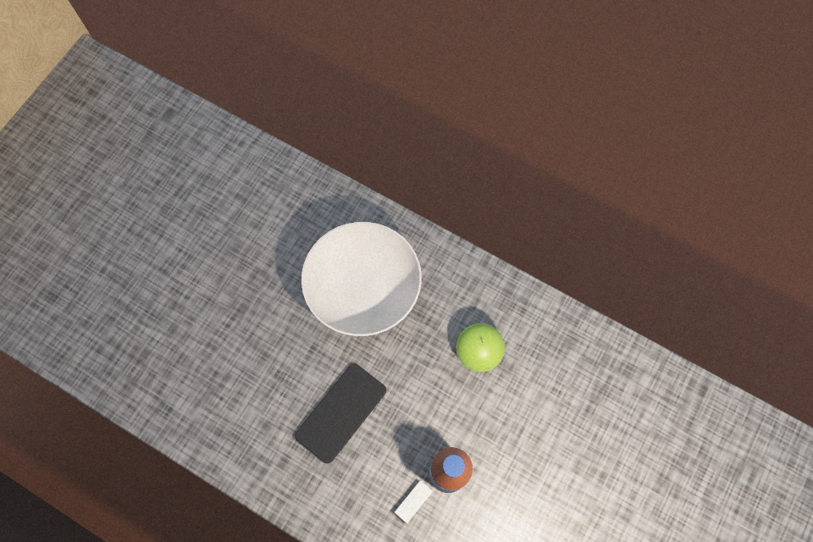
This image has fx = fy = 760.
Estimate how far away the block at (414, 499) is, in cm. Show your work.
Real size ≈ 6.1 cm
Edges: (401, 517), (426, 485)
Apparent size = √((426 - 401)² + (517 - 485)²) = 41 px
Distance from the camera = focal length · real size / apparent size = 760 · 6.1 / 41 = 113.1 cm
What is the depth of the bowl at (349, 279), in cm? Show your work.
Real size ≈ 19.7 cm
Edges: (301, 279), (421, 279)
Apparent size = 421 - 301 = 120 px
Distance from the camera = focal length · real size / apparent size = 760 · 19.7 / 120 = 124.8 cm
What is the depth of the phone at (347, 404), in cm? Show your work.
Real size ≈ 15.3 cm
Edges: (310, 451), (371, 375)
Apparent size = √((371 - 310)² + (451 - 375)²) = 97 px
Distance from the camera = focal length · real size / apparent size = 760 · 15.3 / 97 = 119.9 cm
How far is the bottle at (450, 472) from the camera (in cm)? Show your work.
Real size ≈ 6.3 cm
Edges: (450, 447), (450, 492)
Apparent size = 492 - 447 = 45 px
Distance from the camera = focal length · real size / apparent size = 760 · 6.3 / 45 = 106.4 cm
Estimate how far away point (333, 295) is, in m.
1.30
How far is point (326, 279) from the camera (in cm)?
130.0
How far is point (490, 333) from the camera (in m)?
1.22
